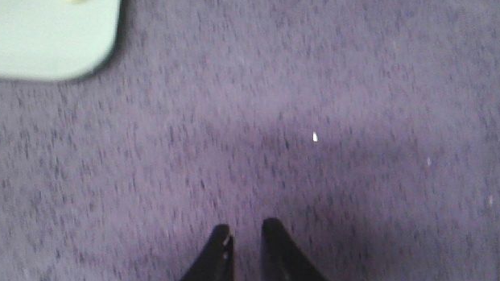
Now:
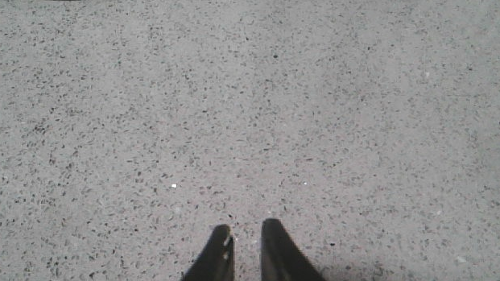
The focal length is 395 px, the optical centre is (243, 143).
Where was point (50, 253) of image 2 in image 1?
out of view
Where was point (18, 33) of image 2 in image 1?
[4, 139]
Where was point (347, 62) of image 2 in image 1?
[401, 184]
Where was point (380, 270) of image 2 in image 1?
out of view
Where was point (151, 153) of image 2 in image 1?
out of view
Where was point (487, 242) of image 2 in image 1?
out of view
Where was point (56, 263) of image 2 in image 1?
out of view
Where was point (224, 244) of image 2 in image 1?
on the gripper
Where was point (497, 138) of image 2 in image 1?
out of view
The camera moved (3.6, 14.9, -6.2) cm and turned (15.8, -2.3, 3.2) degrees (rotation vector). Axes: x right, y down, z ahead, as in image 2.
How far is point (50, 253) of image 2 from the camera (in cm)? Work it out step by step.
Same point in image 1: out of view, so can't triangulate
Estimated depth: about 21.1 cm
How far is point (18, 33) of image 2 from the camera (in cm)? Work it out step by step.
Same point in image 1: (4, 139)
Lens distortion: small
Without the rotation = (4, 139) rotated by (-15.8, 2.3, -3.2) degrees = (19, 263)
Parallax in y = 263 - 33 = 230 px
Pixels from centre = 263 - 143 = 120 px
Depth = (focal length * move down - pixels from centre * move ahead) / parallax = (395 * 14.9 - 120 * (-6.2)) / 230 = (5885.5 - (-744)) / 230 = 6629.5 / 230 = 28.8 cm
